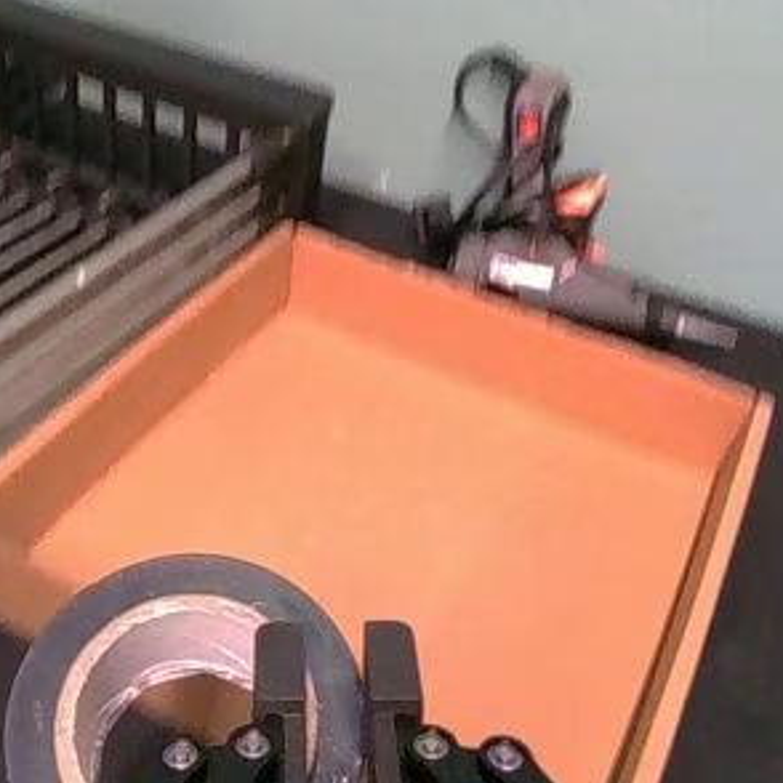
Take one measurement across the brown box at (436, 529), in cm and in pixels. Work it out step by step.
Real size ≈ 20.2 cm
Opposite edges: (77, 396), (706, 629)
Size in the image = √((706 − 77)² + (629 − 396)²) = 671 px
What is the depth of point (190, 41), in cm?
57.0
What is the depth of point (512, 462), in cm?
39.1
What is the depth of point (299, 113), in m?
0.425
